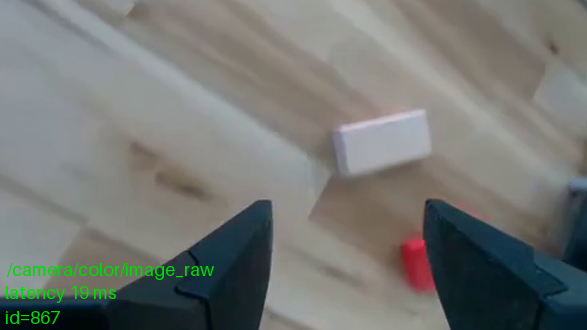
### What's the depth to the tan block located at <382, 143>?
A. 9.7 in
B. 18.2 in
A.

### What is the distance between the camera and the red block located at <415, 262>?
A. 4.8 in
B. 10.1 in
B.

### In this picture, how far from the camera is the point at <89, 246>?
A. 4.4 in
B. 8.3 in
B.

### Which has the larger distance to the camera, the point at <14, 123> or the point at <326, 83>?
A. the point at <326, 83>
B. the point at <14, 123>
A.

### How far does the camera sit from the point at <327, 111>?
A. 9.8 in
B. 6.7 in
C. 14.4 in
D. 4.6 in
A.

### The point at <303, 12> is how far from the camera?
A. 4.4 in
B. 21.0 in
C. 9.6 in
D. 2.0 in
C.

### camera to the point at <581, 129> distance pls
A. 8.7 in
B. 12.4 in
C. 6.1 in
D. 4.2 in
B.

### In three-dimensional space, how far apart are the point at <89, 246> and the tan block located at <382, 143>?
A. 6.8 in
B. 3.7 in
A.

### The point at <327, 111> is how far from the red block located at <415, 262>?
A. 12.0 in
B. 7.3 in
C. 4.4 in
C.

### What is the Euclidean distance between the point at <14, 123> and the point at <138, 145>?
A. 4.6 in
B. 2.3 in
B.

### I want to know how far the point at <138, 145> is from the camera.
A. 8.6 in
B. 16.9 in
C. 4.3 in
A.

